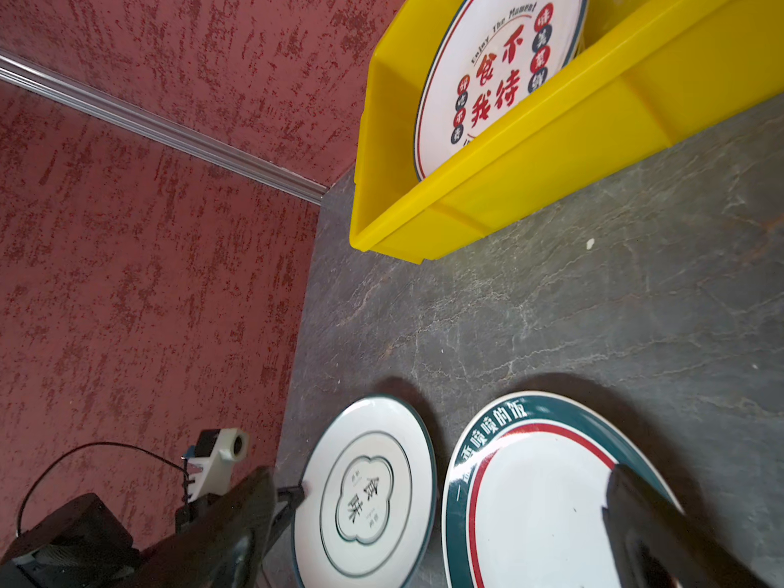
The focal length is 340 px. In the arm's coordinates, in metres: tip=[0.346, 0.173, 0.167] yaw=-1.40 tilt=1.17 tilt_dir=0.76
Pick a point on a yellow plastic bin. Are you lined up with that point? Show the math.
Yellow plastic bin: pixel (678, 64)
Spot straight below the gripper: (652, 476)
Gap right in the image ≈ 0.071 m
Gap up in the image ≈ 0.160 m
Image right, in the arm's axes = (cos(yaw), sin(yaw)) = (cos(-1.40), sin(-1.40)) = (0.170, -0.985)
Image up, in the arm's axes = (-sin(yaw), cos(yaw)) = (0.985, 0.170)
Move = gap right × image right + gap up × image up = 0.071 × (0.170, -0.985) + 0.160 × (0.985, 0.170) = (0.170, -0.043) m
Target = tip + move = (0.346, 0.173) + (0.170, -0.043) = (0.516, 0.130) m
Length of the move = √(0.170² + (-0.043)²) = 0.175 m
Lined up (within 0.02 m)? 0.175 ≥ 0.02, so no
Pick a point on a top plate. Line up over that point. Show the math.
Top plate: pixel (509, 41)
Spot straight below the gripper: (652, 476)
Gap right in the image ≈ -0.024 m
Gap up in the image ≈ 0.311 m
Image right, in the arm's axes = (cos(yaw), sin(yaw)) = (cos(-1.40), sin(-1.40)) = (0.170, -0.985)
Image up, in the arm's axes = (-sin(yaw), cos(yaw)) = (0.985, 0.170)
Move = gap right × image right + gap up × image up = -0.024 × (0.170, -0.985) + 0.311 × (0.985, 0.170) = (0.302, 0.077) m
Target = tip + move = (0.346, 0.173) + (0.302, 0.077) = (0.648, 0.250) m
Length of the move = √(0.302² + 0.077²) = 0.312 m
Already lined up (within 0.02 m)? 0.312 ≥ 0.02, so no
